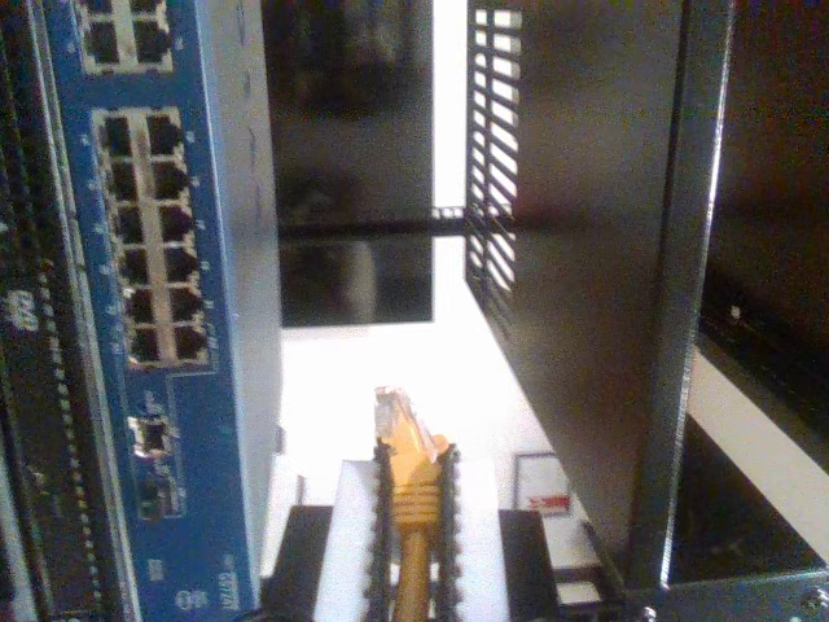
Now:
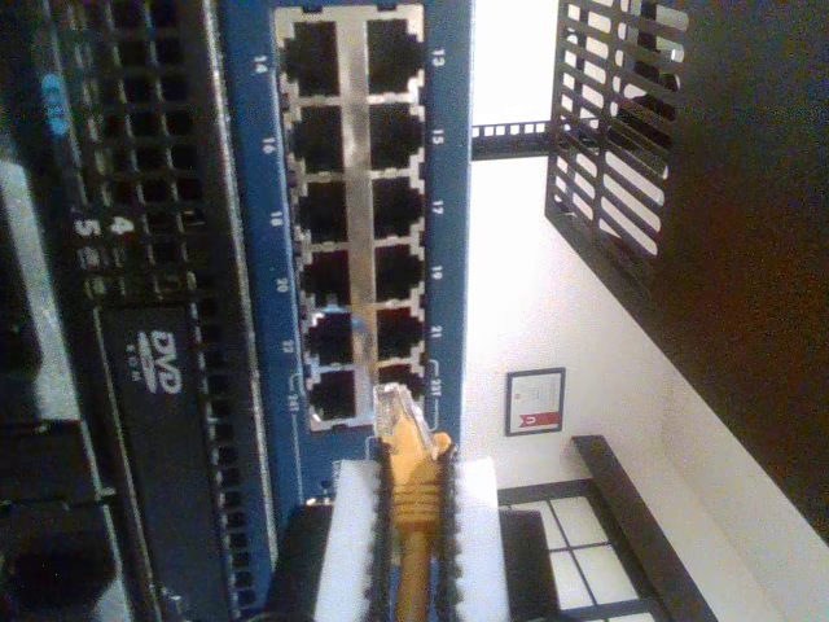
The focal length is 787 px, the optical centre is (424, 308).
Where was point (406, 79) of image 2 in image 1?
[171, 148]
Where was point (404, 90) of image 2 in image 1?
[171, 153]
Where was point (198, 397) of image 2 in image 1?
[46, 334]
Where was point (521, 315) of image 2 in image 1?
hidden
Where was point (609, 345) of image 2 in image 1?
hidden
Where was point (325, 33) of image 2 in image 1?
[122, 123]
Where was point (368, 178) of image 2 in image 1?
[154, 205]
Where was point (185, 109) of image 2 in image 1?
[34, 162]
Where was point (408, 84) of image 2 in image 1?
[173, 151]
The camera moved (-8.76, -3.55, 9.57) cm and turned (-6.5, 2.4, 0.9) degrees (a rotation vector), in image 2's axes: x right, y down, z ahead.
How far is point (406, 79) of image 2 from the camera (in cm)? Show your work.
Same point in image 1: (171, 148)
Lens distortion: small
Without the rotation = (171, 148) rotated by (6.5, -2.4, -0.9) degrees = (122, 54)
Disparity in x = 122 - 406 = -284 px
Pixels from centre = 122 - 424 = -302 px
Depth = (focal length * move right - pixels from centre * move ahead) / disparity = (787 * (-8.76) - (-302) * 9.57) / (-284) = (-6894.12 - (-2890.14)) / (-284) = -4003.98 / (-284) = 14.1 cm
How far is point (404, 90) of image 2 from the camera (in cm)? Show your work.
Same point in image 1: (171, 153)
Lens distortion: small
Without the rotation = (171, 153) rotated by (6.5, -2.4, -0.9) degrees = (123, 59)
Disparity in x = 123 - 404 = -281 px
Pixels from centre = 123 - 424 = -301 px
Depth = (focal length * move right - pixels from centre * move ahead) / disparity = (787 * (-8.76) - (-301) * 9.57) / (-281) = (-6894.12 - (-2880.57)) / (-281) = -4013.55 / (-281) = 14.3 cm
